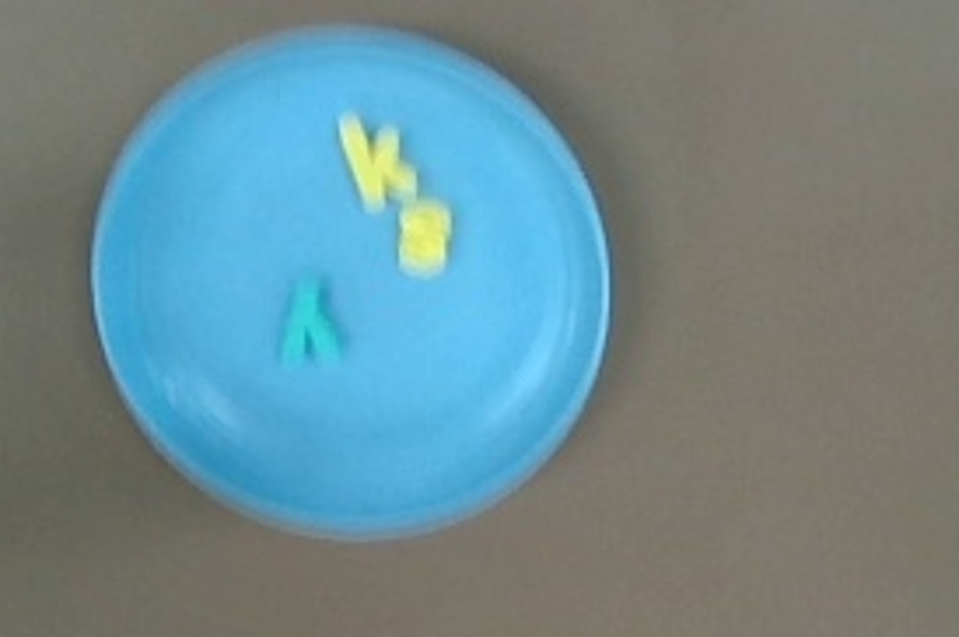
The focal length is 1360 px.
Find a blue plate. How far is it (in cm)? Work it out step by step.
Pixel: (355, 372)
Opposite edges: (92, 283), (607, 283)
Size in the image = 607 − 92 = 515 px
Real size ≈ 19.7 cm
Depth = focal length × real size ÷ size in the image = 1360 × 19.7 ÷ 515 = 52.0 cm
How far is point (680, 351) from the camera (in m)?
0.558
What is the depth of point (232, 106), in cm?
51.4
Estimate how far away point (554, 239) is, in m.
0.532
